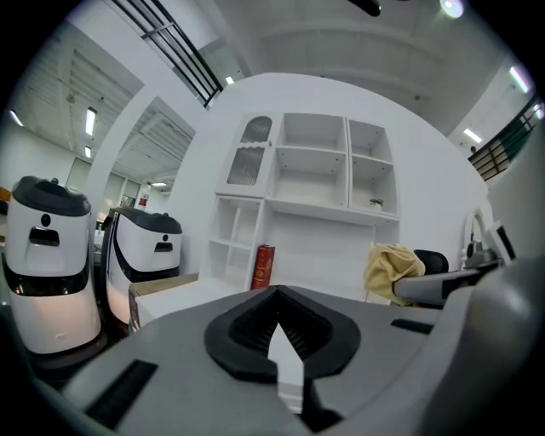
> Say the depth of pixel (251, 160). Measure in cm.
About 67.6 centimetres.
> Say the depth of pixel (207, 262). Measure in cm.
About 65.6 centimetres.
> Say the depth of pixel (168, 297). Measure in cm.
About 39.0 centimetres.
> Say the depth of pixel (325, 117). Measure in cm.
About 67.7 centimetres.
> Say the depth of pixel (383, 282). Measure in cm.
About 13.2 centimetres.
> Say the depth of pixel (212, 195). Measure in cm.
About 111.0 centimetres.
